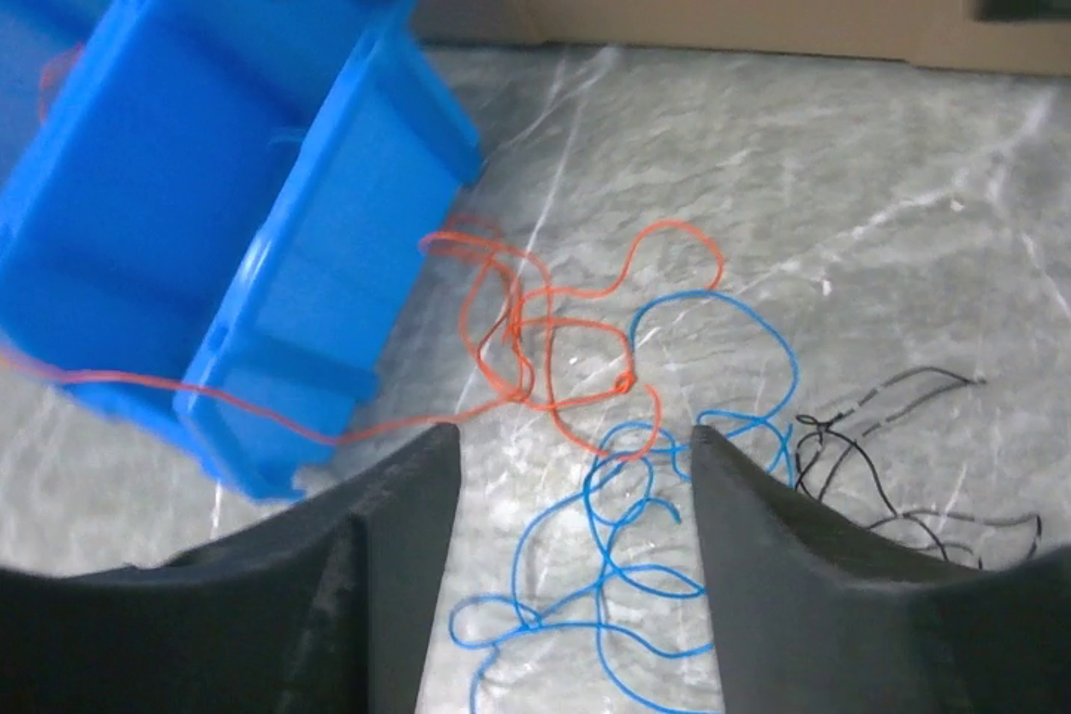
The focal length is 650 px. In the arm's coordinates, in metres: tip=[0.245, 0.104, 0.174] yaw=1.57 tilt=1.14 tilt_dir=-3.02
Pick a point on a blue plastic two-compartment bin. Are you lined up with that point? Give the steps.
Blue plastic two-compartment bin: at (188, 252)
Where the gripper would land, going straight down: (679, 480)
Offset right in the image ≈ -0.276 m
Offset up in the image ≈ 0.133 m
Image right, in the arm's axes = (cos(yaw), sin(yaw)) = (cos(1.57), sin(1.57)) = (0.001, 1.000)
Image up, in the arm's axes = (-sin(yaw), cos(yaw)) = (-1.000, 0.001)
Move = offset right × image right + offset up × image up = -0.276 × (0.001, 1.000) + 0.133 × (-1.000, 0.001) = (-0.133, -0.276) m
New position = tip + move = (0.245, 0.104) + (-0.133, -0.276) = (0.112, -0.172) m
Length of the move = √((-0.133)² + (-0.276)²) = 0.306 m
Lined up (within 0.02 m)? 0.306 ≥ 0.02, so no
